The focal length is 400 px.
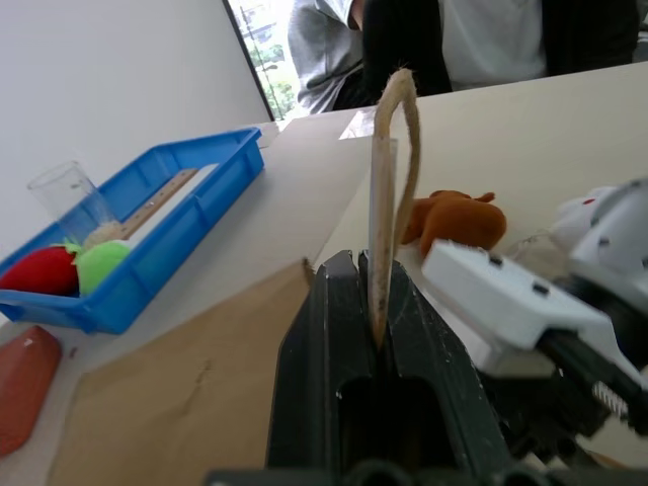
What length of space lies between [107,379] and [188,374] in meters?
0.098

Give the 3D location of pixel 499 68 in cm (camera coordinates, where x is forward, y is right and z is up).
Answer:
(83.4, 37.1, 37.3)

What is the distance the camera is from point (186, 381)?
33.7 centimetres

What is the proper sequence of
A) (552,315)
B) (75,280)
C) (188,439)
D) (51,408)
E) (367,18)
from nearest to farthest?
(552,315) → (188,439) → (51,408) → (75,280) → (367,18)

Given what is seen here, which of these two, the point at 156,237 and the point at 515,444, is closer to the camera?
the point at 515,444

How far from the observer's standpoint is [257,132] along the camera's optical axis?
0.614 m

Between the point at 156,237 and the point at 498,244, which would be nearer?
the point at 498,244

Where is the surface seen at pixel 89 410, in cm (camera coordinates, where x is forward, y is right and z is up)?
(35.5, -21.1, -15.0)

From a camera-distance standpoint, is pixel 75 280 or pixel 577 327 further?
pixel 75 280

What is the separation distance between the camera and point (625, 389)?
105mm

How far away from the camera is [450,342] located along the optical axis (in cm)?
6.4

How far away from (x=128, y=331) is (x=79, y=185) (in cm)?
20.3

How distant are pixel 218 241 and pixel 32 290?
0.723 feet

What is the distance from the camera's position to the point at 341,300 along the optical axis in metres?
0.069

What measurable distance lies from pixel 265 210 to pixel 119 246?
18.7 cm

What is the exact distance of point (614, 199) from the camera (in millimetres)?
184

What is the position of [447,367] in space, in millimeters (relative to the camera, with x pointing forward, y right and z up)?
(60, 19, -19)

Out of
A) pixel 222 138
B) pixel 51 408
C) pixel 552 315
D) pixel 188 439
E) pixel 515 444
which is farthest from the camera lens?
pixel 222 138

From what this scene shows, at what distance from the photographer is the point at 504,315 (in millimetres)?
120

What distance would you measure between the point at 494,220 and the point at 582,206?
2.49 inches

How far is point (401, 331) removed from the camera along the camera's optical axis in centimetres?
6.4

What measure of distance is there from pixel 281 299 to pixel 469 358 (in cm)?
32.7

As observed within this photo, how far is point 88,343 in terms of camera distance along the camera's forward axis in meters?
0.434
